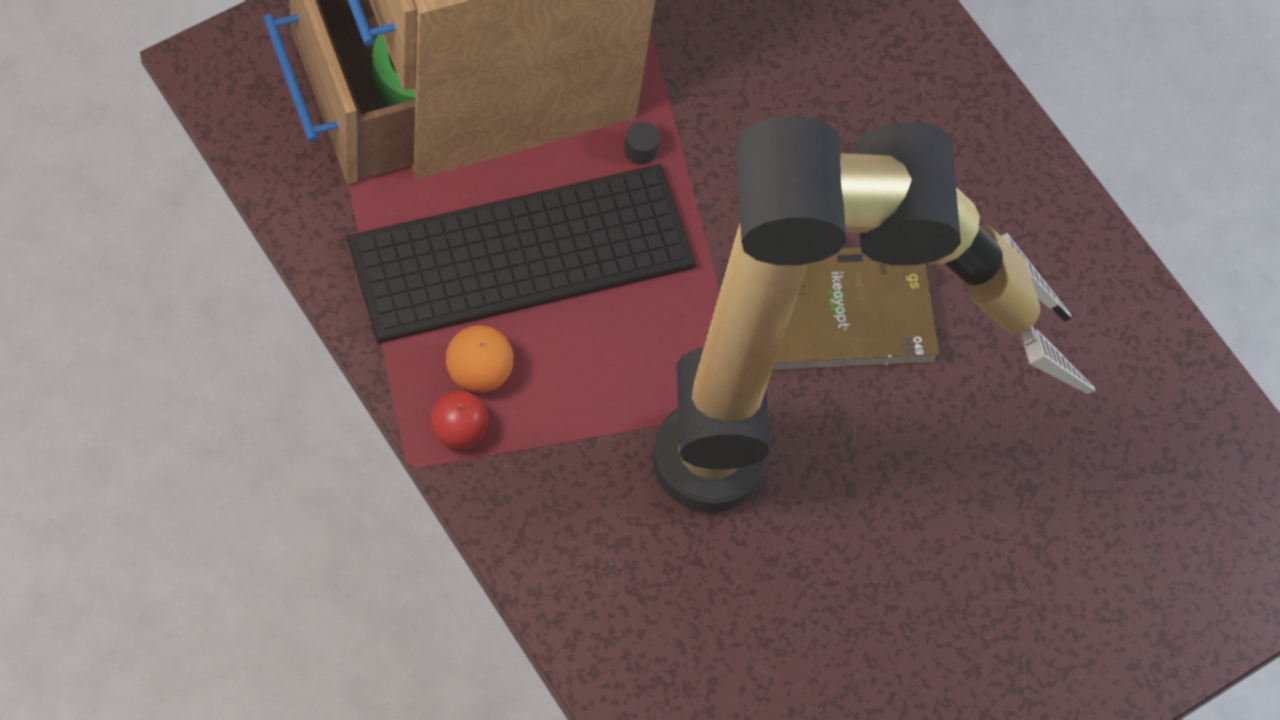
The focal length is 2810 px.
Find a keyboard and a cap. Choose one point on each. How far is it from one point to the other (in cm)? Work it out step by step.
Keyboard: pixel (519, 253), depth ~ 305.3 cm
Cap: pixel (641, 143), depth ~ 310.7 cm
Difference across the image ~ 18.1 cm
Depth difference = 310.7 - 305.3 = 5.4 cm
Distance = sqrt(difference across the image**2 + depth difference**2) = sqrt(18.1**2 + 5.4**2) = 18.9 cm
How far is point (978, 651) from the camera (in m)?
2.92
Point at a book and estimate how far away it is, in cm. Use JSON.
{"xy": [859, 316], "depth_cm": 305.2}
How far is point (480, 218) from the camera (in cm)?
306.8
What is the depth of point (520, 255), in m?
3.05
